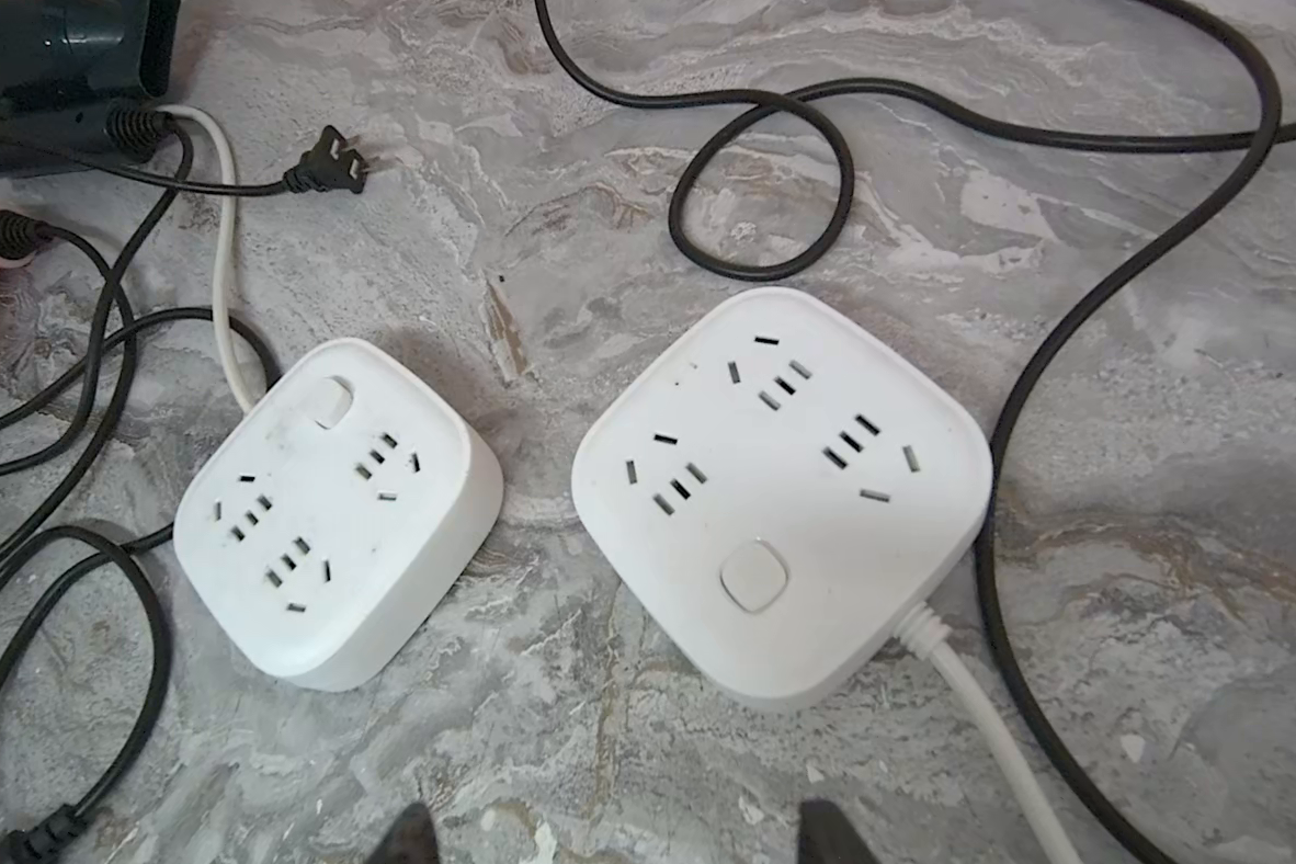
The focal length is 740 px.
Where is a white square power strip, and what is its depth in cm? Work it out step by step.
Location: (779, 478)
Endpoints: (653, 617), (907, 363)
Size in the image = √((907 − 653)² + (617 − 363)²) = 359 px
Actual size ≈ 9.9 cm
Distance from the camera = focal length × actual size / size in the image = 740 × 9.9 / 359 = 20.4 cm
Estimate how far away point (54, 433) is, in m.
0.35
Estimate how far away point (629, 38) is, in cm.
35.6
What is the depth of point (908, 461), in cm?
19.9
